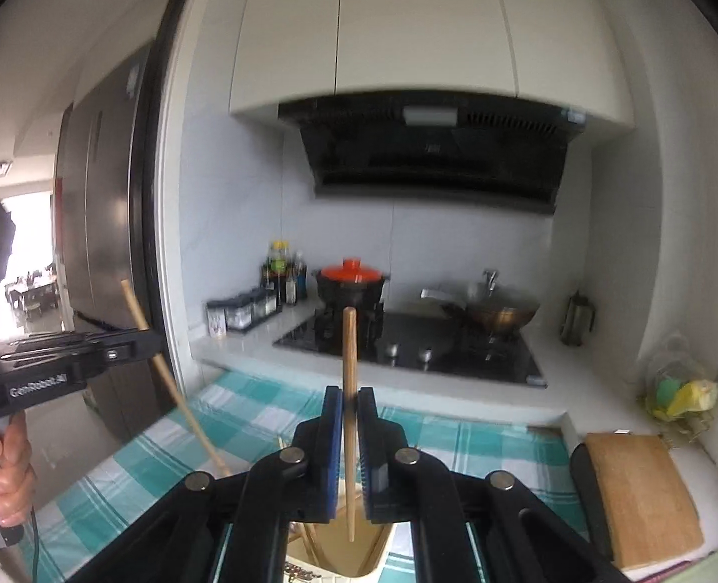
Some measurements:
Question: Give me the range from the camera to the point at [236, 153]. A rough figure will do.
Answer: Relative to the camera, the point at [236, 153] sits at a depth of 0.92 m.

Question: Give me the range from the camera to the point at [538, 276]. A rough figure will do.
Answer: Relative to the camera, the point at [538, 276] sits at a depth of 1.02 m.

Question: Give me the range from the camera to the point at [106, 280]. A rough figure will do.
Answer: Relative to the camera, the point at [106, 280] sits at a depth of 0.84 m.

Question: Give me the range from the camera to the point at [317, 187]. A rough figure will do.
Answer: Relative to the camera, the point at [317, 187] sits at a depth of 1.11 m.

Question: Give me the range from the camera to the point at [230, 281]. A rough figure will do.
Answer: Relative to the camera, the point at [230, 281] sits at a depth of 0.99 m.

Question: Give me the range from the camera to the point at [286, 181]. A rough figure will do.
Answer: Relative to the camera, the point at [286, 181] sits at a depth of 1.23 m.

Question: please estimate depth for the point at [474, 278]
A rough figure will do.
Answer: Seen from the camera, the point at [474, 278] lies at a depth of 1.10 m.

